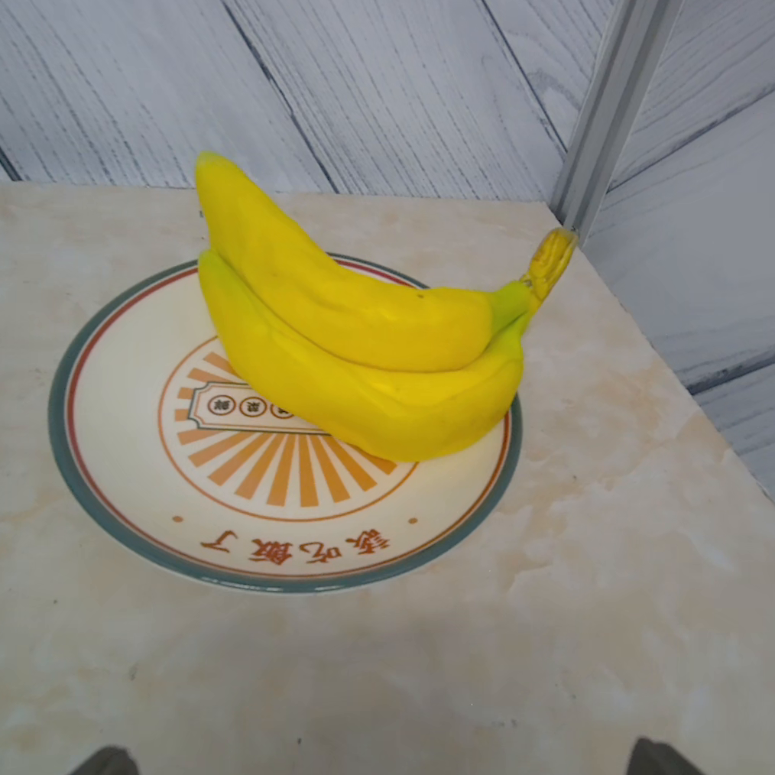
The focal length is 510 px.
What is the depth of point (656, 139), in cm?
39.3
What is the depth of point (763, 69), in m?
0.32
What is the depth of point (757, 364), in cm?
31.9
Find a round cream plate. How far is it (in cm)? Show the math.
Pixel: (298, 530)
Opposite edges: (61, 365), (462, 538)
Apparent span = √((462 − 61)² + (538 − 365)²) = 437 px
Physical span ≈ 17.8 cm
Distance = focal length × physical span ÷ apparent span = 510 × 17.8 ÷ 437 = 20.8 cm
